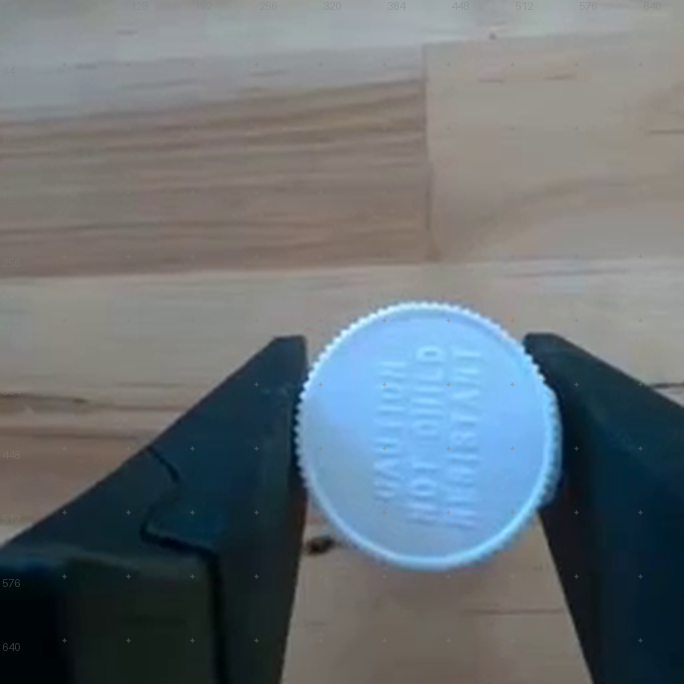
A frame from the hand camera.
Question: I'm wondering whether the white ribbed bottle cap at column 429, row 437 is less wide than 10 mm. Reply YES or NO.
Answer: NO

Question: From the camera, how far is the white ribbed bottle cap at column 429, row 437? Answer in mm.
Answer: ~84 mm

